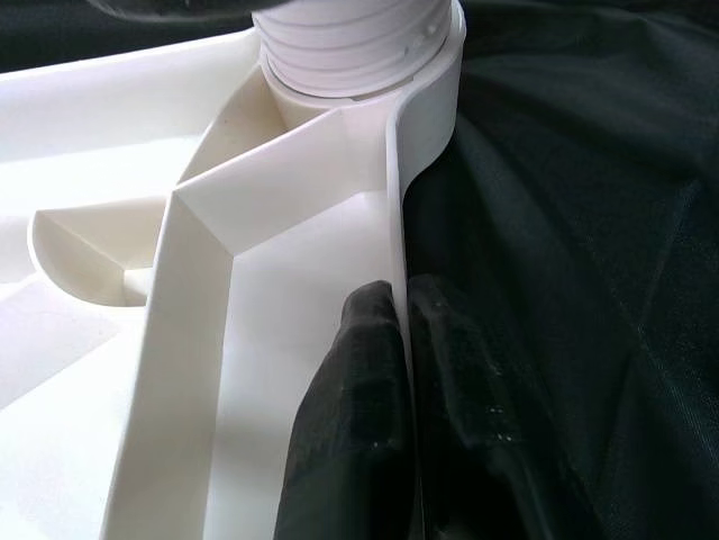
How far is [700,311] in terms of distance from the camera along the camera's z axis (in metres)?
0.106

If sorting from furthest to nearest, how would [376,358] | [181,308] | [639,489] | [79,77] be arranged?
[79,77], [181,308], [639,489], [376,358]

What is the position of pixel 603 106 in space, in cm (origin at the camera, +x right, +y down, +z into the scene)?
(7.4, -5.1, 14.0)

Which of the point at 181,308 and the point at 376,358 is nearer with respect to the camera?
the point at 376,358

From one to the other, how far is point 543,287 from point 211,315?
9.5 cm

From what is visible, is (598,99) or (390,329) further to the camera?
(598,99)

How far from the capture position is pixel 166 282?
0.118 meters

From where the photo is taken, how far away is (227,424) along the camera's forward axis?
0.406ft

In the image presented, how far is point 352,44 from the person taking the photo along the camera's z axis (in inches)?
4.20

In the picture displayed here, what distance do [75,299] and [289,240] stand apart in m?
0.068

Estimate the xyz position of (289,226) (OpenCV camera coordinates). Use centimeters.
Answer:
(-2.5, -1.4, 15.0)

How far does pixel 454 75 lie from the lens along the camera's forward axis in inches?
5.32

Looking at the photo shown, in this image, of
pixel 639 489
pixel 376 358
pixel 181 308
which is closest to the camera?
pixel 376 358

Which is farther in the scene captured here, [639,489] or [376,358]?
[639,489]

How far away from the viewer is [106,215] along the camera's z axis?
0.482 ft

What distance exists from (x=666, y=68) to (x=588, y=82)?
23 mm

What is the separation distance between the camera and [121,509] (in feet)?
0.284

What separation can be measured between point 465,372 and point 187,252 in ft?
0.315

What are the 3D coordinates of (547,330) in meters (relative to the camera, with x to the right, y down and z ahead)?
(0.044, 0.015, 0.111)

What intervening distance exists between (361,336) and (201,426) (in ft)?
0.244

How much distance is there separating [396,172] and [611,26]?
0.344 ft

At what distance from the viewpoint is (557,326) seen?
0.362ft

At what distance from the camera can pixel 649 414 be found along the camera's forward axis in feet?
0.317
